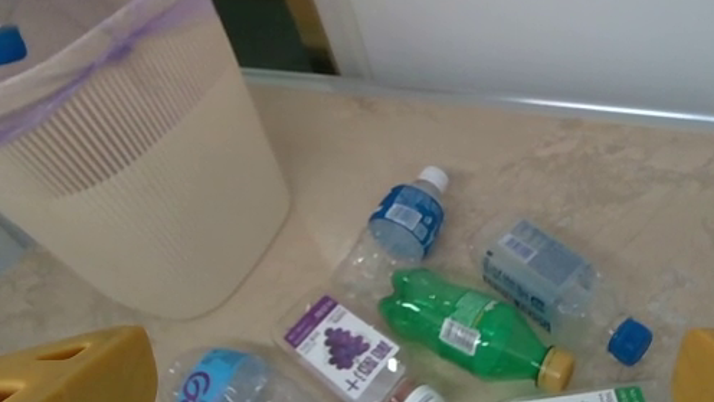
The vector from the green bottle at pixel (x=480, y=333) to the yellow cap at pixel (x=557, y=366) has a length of 6.0 centimeters.
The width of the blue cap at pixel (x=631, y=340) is 3.2 centimeters.
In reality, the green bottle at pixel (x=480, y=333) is 5.6 centimeters wide.
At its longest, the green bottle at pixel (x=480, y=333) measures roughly 15.1 centimeters.
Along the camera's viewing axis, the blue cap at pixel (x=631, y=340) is 41.4 centimeters out.
